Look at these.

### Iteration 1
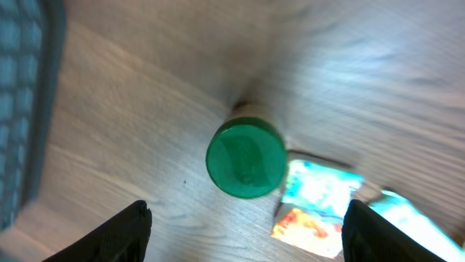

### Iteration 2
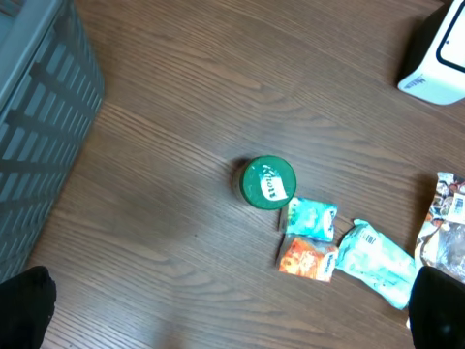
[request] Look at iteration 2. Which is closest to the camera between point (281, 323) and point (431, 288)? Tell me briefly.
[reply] point (431, 288)
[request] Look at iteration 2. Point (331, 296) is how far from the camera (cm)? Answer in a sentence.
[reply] Its depth is about 47.0 centimeters.
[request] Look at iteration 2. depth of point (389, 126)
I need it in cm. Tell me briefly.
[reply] Approximately 49.2 centimeters.
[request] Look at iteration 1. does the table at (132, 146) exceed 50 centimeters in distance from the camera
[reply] No.
